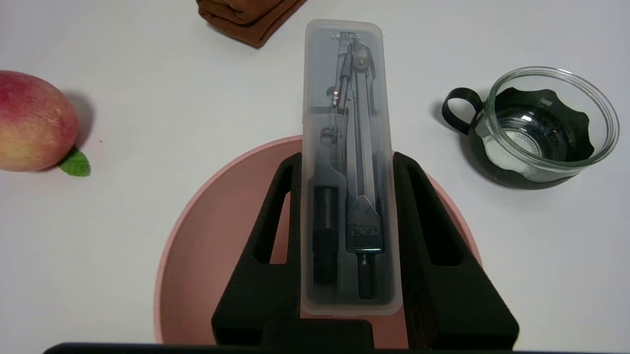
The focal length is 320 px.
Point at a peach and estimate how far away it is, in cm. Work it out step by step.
Pixel: (34, 121)
Edge pixels: (45, 81), (45, 170)
Span in the image = 170 - 81 = 89 px
True span ~ 7.1 cm
Distance = focal length * true span / span in the image = 320 * 7.1 / 89 = 25.5 cm
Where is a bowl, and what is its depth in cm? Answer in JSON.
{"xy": [197, 255], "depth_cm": 17.6}
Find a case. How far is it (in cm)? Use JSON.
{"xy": [347, 98], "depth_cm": 12.5}
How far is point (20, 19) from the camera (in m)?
0.36
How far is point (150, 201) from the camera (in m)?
0.26
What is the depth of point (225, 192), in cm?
18.6
